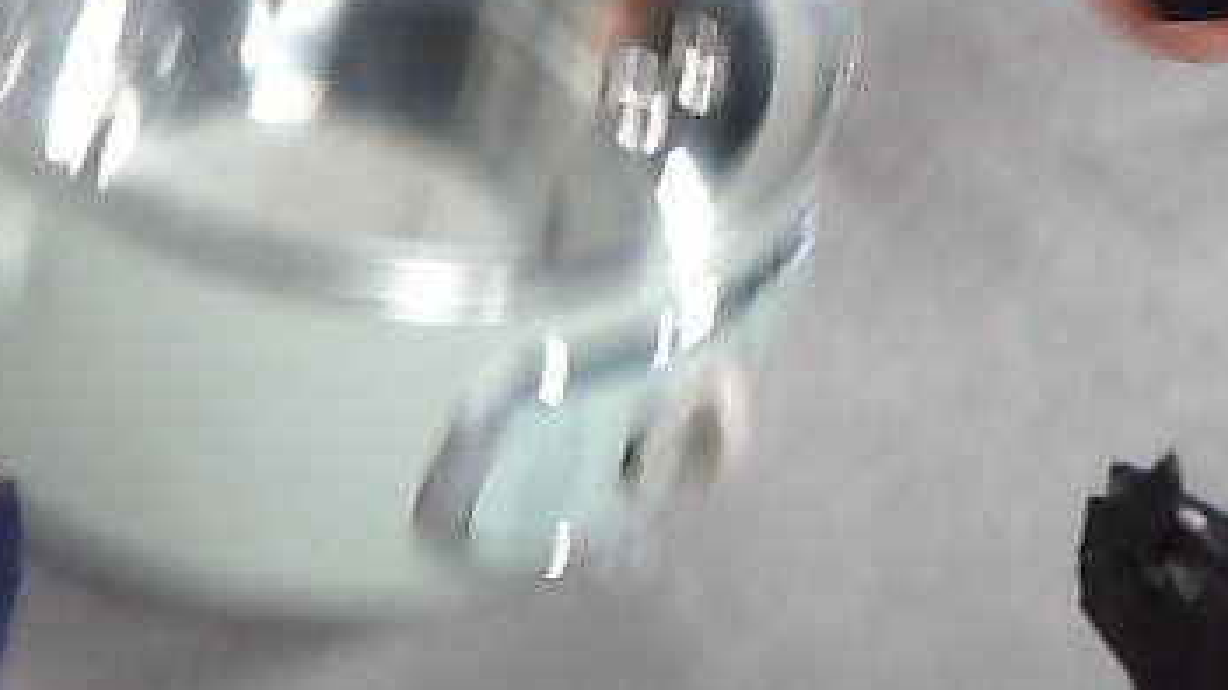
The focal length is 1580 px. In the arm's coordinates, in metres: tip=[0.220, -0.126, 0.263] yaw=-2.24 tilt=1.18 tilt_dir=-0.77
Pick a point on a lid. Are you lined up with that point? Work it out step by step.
Lid: at (369, 47)
Where the gripper would land if it went straight down: below the picture
Offset right in the picture ≈ -0.014 m
Offset up in the picture ≈ 0.303 m
Picture right, in the arm's axes = (cos(yaw), sin(yaw)) = (cos(-2.24), sin(-2.24)) = (-0.620, -0.784)
Picture up, in the arm's axes = (-sin(yaw), cos(yaw)) = (0.784, -0.620)
Move = offset right · picture right + offset up · picture up = -0.014 · (-0.620, -0.784) + 0.303 · (0.784, -0.620) = (0.246, -0.177) m
Target = tip + move = (0.220, -0.126) + (0.246, -0.177) = (0.466, -0.303) m
Length of the move = √(0.246² + (-0.177)²) = 0.303 m
Lined up (within 0.02 m)? 0.303 ≥ 0.02, so no
